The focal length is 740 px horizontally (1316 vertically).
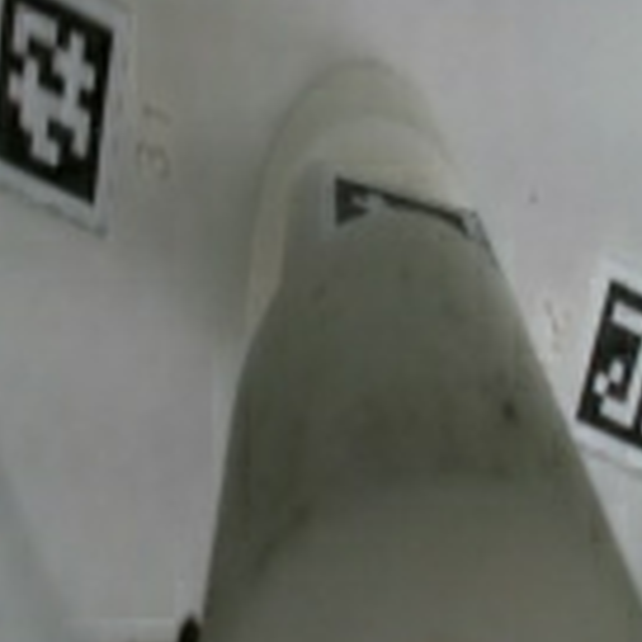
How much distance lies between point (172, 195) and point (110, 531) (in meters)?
0.047

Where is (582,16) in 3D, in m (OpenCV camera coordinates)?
(0.053, -0.035, 0.148)

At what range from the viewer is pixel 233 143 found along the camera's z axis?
6.04 inches

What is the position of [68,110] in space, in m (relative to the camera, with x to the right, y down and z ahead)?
(-0.050, -0.023, 0.152)

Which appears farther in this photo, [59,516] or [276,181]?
[59,516]

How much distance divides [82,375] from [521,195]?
0.315 ft

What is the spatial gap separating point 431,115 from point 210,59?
0.045 m

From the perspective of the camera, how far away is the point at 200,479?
16.8 cm

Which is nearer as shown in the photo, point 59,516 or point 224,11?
point 224,11

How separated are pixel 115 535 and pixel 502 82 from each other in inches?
3.99

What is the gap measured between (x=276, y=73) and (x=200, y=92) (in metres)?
0.015

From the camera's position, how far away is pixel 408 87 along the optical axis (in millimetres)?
151

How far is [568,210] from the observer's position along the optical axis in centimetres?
15.7

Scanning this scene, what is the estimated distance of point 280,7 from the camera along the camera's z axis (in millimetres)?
148

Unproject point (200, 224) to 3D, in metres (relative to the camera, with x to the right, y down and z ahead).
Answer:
(-0.025, -0.011, 0.157)

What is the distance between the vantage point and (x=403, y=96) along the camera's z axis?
0.149 m

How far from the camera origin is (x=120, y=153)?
0.154m

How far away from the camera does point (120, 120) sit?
5.99 inches

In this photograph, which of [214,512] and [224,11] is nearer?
[224,11]

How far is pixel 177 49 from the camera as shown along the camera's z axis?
0.149m

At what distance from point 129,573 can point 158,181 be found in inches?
2.06
